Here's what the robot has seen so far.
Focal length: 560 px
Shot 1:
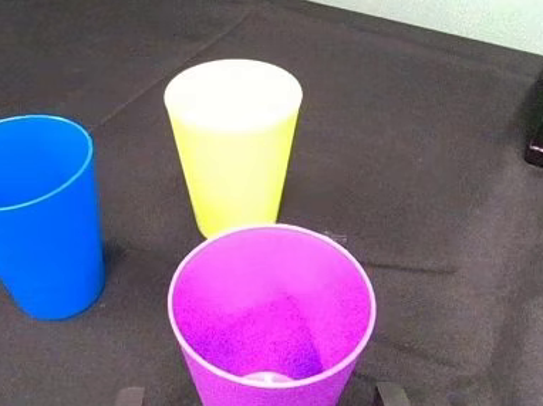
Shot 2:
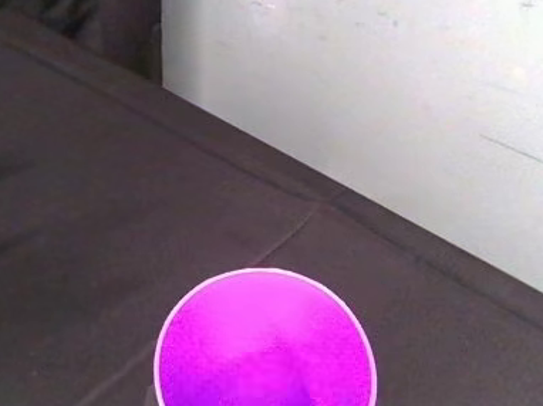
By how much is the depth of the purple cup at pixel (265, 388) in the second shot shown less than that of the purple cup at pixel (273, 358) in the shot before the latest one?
0.05 m
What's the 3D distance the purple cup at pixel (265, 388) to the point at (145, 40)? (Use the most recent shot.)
0.72 m
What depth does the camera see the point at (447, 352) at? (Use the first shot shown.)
0.26 m
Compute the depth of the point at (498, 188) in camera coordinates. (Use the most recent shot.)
0.72 m
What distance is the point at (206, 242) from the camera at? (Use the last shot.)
0.45 m
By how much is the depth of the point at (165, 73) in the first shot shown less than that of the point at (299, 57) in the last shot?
0.40 m
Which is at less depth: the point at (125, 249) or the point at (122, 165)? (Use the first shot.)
The point at (125, 249)
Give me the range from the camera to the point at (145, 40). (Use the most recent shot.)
0.82 m
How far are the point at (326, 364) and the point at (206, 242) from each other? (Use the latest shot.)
0.28 m
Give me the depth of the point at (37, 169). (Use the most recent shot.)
0.50 m
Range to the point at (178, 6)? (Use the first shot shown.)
0.53 m
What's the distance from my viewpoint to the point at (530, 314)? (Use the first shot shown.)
0.27 m
